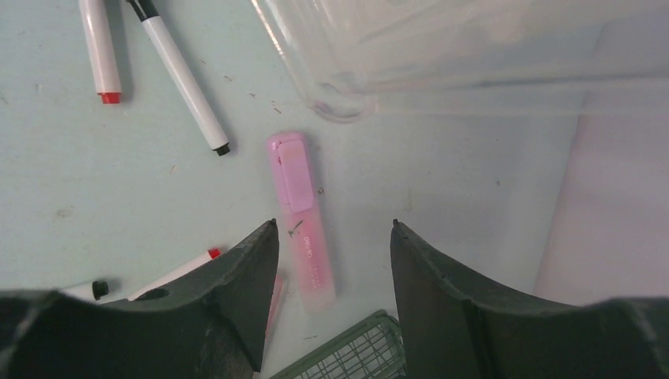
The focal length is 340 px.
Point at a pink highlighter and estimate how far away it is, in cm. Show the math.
Position in the image: (286, 145)
Edges: (284, 225), (320, 218)
Size in pixels = sqrt((320 - 284)^2 + (225 - 218)^2) = 37 px
Real size: about 2.2 cm
Distance = focal length * real size / size in pixels = 340 * 2.2 / 37 = 20.2 cm
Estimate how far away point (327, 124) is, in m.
0.211
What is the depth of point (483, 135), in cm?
26.8
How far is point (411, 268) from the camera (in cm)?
10.9
